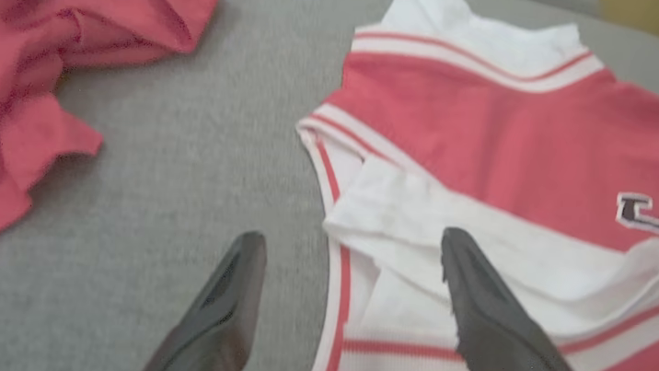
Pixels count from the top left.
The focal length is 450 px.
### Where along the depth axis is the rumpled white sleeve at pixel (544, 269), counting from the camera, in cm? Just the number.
17.2

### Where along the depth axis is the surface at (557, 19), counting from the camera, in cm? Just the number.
39.0

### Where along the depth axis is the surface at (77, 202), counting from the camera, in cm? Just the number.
16.0

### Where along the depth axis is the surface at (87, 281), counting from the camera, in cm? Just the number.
14.4

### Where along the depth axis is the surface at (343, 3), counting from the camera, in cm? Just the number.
30.3

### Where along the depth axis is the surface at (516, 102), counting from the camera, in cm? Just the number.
24.9

